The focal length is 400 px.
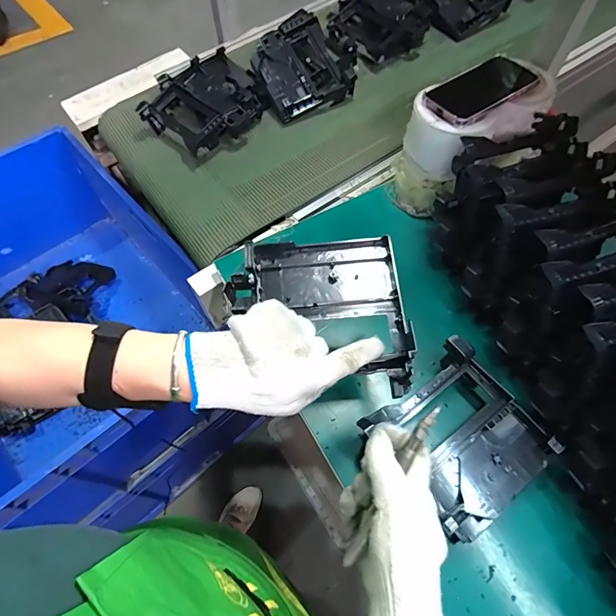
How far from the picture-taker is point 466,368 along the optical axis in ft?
1.606

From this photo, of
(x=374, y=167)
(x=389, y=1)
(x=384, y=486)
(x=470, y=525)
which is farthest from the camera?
(x=389, y=1)

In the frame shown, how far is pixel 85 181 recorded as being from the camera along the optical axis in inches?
46.66

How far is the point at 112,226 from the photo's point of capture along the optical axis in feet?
4.397

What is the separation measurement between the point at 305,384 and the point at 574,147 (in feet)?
1.530

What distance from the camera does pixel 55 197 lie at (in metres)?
1.166

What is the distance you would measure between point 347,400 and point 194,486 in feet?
3.046

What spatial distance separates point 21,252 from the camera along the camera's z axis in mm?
1190

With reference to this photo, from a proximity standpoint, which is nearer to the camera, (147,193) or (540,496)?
(540,496)

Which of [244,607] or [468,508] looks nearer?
[244,607]

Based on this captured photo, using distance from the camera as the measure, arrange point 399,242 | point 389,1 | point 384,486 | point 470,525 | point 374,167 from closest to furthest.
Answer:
point 384,486, point 470,525, point 399,242, point 374,167, point 389,1

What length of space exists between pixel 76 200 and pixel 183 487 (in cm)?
92.5

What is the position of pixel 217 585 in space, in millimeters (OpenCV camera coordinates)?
(-71, 219, 317)

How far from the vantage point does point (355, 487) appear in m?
0.371

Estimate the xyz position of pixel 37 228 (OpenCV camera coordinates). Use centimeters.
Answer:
(-79.7, -23.4, 118.7)

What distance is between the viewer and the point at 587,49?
887 mm

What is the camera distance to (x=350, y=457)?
49.6 centimetres

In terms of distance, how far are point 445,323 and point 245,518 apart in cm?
91.0

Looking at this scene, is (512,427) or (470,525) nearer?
(470,525)

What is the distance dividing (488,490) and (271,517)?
0.925 metres

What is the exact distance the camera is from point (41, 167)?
1.084 m

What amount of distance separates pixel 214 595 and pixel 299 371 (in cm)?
17.7

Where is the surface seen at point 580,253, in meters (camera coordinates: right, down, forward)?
(0.329, -0.065, 0.486)
